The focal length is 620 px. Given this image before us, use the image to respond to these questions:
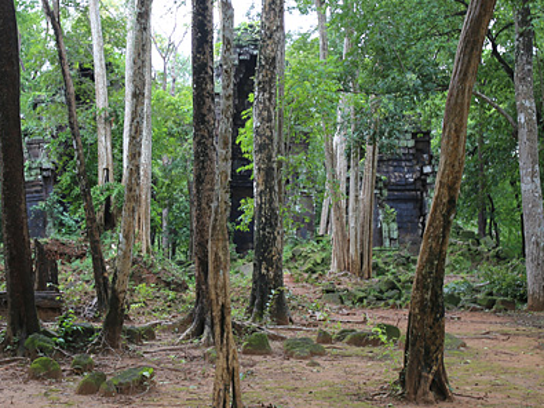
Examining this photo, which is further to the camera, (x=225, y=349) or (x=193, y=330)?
(x=193, y=330)

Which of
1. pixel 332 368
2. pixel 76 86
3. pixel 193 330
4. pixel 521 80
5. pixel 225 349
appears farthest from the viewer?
pixel 76 86

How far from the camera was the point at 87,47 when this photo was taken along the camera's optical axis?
2110cm

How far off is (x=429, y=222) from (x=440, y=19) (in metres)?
9.20

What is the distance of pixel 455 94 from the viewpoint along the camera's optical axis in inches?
227

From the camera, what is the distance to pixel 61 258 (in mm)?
17449

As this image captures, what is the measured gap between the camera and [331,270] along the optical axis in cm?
1849

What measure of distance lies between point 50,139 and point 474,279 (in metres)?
15.2

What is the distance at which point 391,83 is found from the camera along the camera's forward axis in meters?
13.6

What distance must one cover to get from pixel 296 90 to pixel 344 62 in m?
2.07

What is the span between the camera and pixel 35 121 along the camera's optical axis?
2131 centimetres

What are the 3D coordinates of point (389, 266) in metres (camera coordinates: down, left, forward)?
(1.87, -3.53, 18.96)

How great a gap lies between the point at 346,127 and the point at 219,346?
13523 millimetres

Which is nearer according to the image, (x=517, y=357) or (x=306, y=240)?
(x=517, y=357)

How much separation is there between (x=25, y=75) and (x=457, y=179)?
2472 cm

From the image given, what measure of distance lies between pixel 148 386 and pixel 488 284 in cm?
1117

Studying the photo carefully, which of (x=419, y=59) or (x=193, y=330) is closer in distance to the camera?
(x=193, y=330)

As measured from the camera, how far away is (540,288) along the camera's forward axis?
13.1m

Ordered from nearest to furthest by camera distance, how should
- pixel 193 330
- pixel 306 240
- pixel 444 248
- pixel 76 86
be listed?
1. pixel 444 248
2. pixel 193 330
3. pixel 76 86
4. pixel 306 240

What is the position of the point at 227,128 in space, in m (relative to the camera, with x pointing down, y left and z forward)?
(-0.58, 0.34, 4.68)

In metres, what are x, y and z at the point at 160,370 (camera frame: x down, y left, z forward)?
(1.95, 1.32, 7.37)

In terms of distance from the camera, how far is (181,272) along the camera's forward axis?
18.1 metres

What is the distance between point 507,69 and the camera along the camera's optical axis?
1347 centimetres
